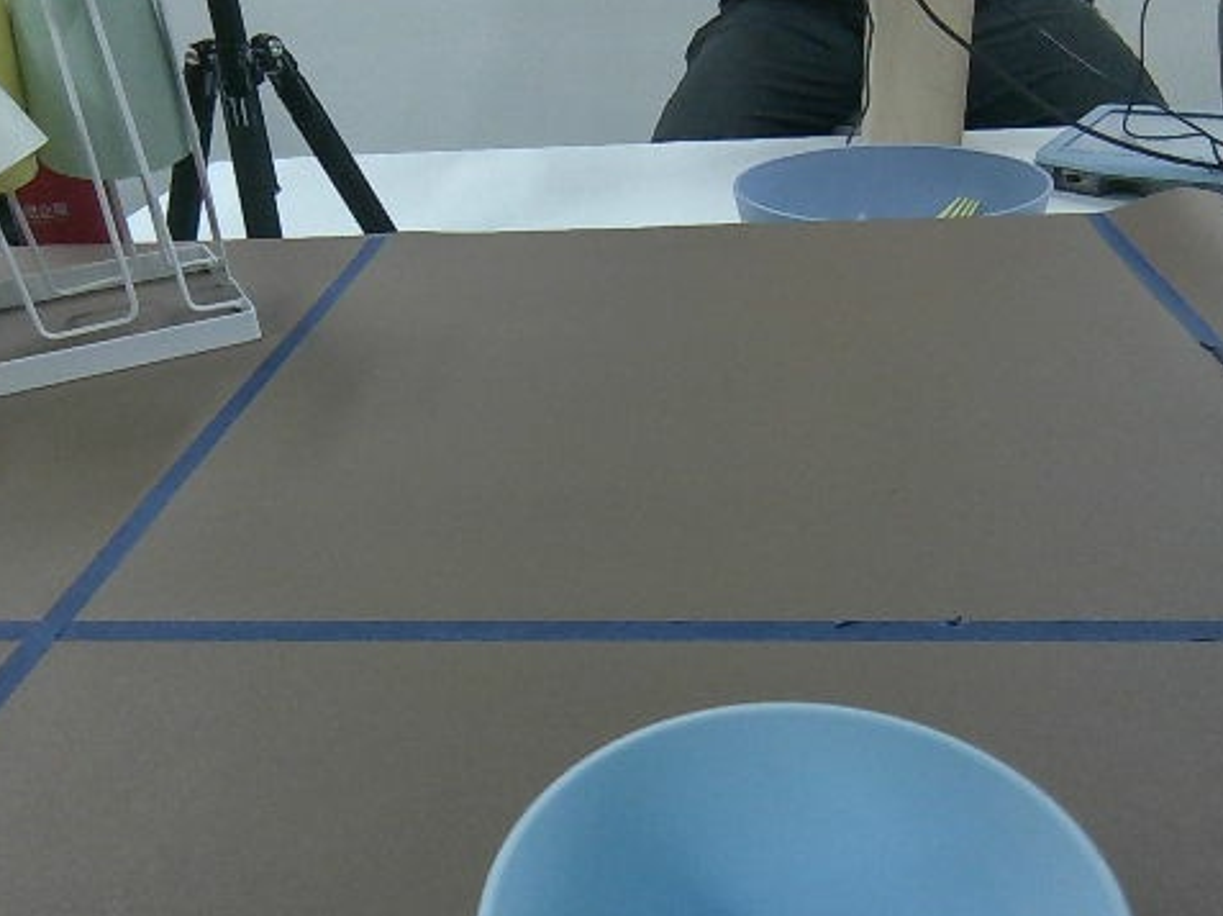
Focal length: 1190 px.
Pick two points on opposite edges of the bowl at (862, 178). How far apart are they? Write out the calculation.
Real span: about 19.8 cm
Edge pixels: (734, 186), (1049, 177)
Span in pixels = sqrt((1049 - 734)^2 + (186 - 177)^2) = 315 px
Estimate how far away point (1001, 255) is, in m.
0.60
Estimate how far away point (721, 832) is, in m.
0.19
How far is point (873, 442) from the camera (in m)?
0.44
